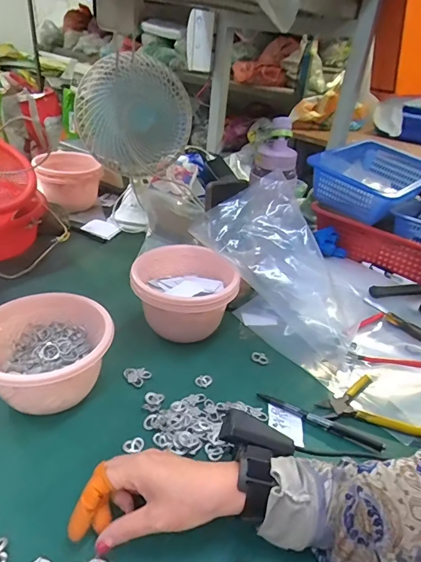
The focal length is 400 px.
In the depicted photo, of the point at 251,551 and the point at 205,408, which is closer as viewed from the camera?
the point at 251,551

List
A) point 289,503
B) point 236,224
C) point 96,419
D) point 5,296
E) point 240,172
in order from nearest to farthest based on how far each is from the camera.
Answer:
point 289,503, point 96,419, point 236,224, point 5,296, point 240,172

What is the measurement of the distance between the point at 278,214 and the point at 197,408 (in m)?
0.30

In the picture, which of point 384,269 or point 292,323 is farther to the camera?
point 384,269

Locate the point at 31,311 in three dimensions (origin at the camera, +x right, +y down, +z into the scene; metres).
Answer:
(-0.222, 0.038, 0.499)

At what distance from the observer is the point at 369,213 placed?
78.6 centimetres

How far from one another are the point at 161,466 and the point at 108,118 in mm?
625

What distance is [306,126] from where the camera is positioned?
84.96 inches

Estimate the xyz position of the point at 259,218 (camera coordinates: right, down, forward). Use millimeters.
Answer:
(72, -91, 590)

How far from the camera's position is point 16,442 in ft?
1.40

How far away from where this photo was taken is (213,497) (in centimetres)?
33.2

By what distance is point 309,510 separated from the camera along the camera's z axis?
33.0cm

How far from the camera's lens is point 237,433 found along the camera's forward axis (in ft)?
1.26

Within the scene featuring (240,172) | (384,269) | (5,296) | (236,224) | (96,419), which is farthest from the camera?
(240,172)

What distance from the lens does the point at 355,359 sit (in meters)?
0.58

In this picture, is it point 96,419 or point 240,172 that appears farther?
point 240,172

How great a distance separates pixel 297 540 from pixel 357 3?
784 millimetres

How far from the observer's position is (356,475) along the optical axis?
35.5 centimetres

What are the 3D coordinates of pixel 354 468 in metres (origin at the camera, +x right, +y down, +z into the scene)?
(0.130, 0.169, 0.364)

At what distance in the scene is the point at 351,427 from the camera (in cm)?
47.1

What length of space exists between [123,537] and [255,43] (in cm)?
233.8

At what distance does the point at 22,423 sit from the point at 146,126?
55.2 centimetres

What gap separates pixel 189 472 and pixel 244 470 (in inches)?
1.86
